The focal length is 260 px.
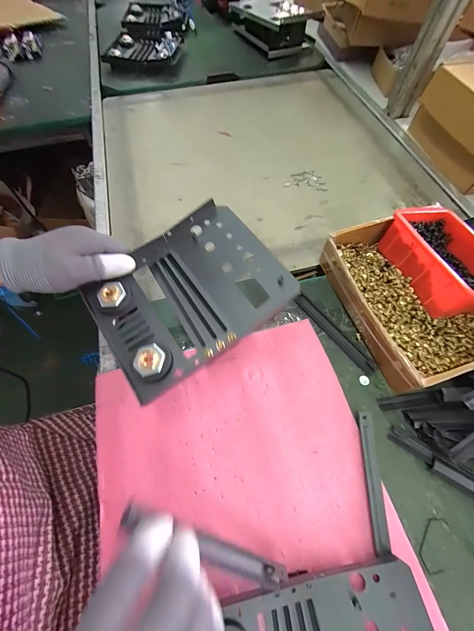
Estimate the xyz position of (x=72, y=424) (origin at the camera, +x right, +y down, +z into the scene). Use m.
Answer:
(-0.253, 0.168, 0.393)

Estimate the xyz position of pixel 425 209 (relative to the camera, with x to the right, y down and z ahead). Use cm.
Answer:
(25.6, -14.5, 34.7)

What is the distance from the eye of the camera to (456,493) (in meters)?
0.259

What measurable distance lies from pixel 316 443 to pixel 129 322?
0.237m

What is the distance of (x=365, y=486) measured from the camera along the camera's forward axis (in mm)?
258

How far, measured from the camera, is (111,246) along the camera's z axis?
0.273 meters

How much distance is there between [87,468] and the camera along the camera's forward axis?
0.329 m

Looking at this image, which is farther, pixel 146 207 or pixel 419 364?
pixel 146 207

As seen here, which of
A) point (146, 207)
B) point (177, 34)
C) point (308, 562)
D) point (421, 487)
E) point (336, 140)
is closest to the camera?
point (308, 562)

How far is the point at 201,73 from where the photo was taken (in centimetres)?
63.5

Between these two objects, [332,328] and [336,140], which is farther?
[336,140]

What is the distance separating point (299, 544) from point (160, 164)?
60.8 cm

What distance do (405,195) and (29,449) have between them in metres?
0.680

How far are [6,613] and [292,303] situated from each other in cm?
36.6

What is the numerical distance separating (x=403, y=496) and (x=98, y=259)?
395 millimetres

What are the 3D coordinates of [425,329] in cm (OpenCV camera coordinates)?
(23.2, 1.7, 31.3)

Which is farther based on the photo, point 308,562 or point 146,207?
point 146,207

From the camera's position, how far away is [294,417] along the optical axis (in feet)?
0.943

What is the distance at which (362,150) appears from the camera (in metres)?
0.574

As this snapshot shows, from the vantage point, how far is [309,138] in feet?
1.917

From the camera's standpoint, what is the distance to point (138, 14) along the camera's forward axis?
792mm

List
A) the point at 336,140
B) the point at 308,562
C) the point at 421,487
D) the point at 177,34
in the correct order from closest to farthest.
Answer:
the point at 308,562 → the point at 421,487 → the point at 336,140 → the point at 177,34

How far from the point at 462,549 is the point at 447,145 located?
0.623m
